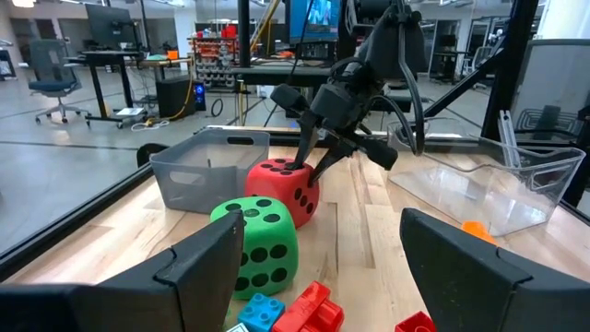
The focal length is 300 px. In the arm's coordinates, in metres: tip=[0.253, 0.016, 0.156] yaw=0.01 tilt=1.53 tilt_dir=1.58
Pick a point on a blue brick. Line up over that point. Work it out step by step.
Blue brick: pixel (263, 310)
Going straight down, the gripper lands: below the image
Gap right in the image ≈ -0.042 m
Gap up in the image ≈ 0.103 m
Image right, in the arm's axes = (cos(yaw), sin(yaw)) = (cos(0.01), sin(0.01)) = (1.000, 0.010)
Image up, in the arm's axes = (-sin(yaw), cos(yaw)) = (-0.010, 1.000)
Move = gap right × image right + gap up × image up = -0.042 × (1.000, 0.010) + 0.103 × (-0.010, 1.000) = (-0.043, 0.103) m
Target = tip + move = (0.253, 0.016) + (-0.043, 0.103) = (0.210, 0.119) m
Length of the move = √((-0.043)² + 0.103²) = 0.112 m
Lined up to begin with (within 0.02 m)? 0.112 ≥ 0.02, so no
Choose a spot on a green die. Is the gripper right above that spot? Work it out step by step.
Green die: pixel (271, 248)
Going straight down, the gripper lands: below the image
Gap right in the image ≈ -0.037 m
Gap up in the image ≈ 0.140 m
Image right, in the arm's axes = (cos(yaw), sin(yaw)) = (cos(0.01), sin(0.01)) = (1.000, 0.010)
Image up, in the arm's axes = (-sin(yaw), cos(yaw)) = (-0.010, 1.000)
Move = gap right × image right + gap up × image up = -0.037 × (1.000, 0.010) + 0.140 × (-0.010, 1.000) = (-0.038, 0.140) m
Target = tip + move = (0.253, 0.016) + (-0.038, 0.140) = (0.215, 0.156) m
Length of the move = √((-0.038)² + 0.140²) = 0.145 m
Lined up (within 0.02 m)? 0.145 ≥ 0.02, so no
